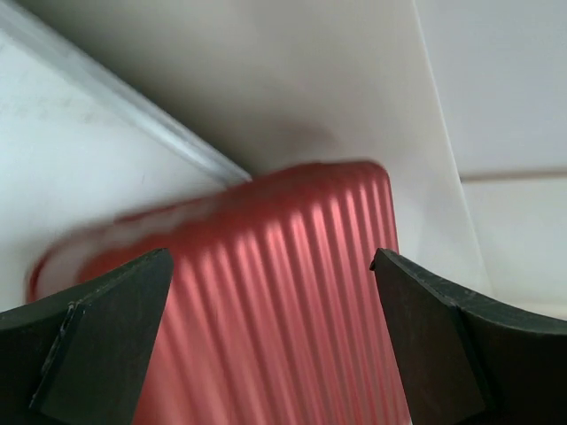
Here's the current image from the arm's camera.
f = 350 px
Which way, and how far, should the hand shift sideways to be centered on the metal strip at (133,111) in inches? -> Left by 7.8 in.
